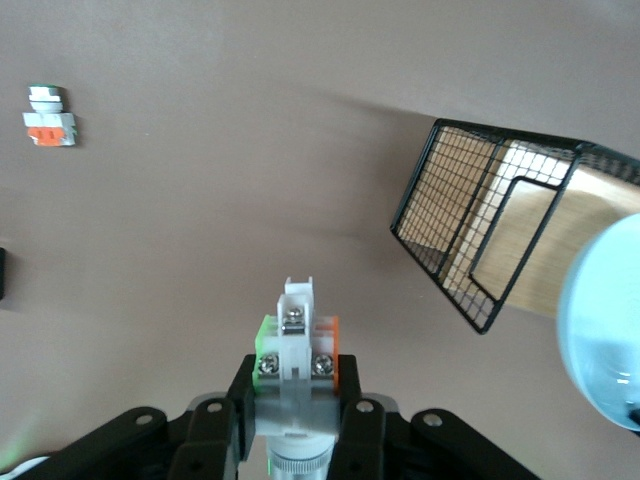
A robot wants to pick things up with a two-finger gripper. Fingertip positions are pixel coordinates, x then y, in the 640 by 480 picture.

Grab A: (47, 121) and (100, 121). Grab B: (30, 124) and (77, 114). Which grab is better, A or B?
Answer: B

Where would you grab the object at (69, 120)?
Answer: [[46, 76], [69, 153]]

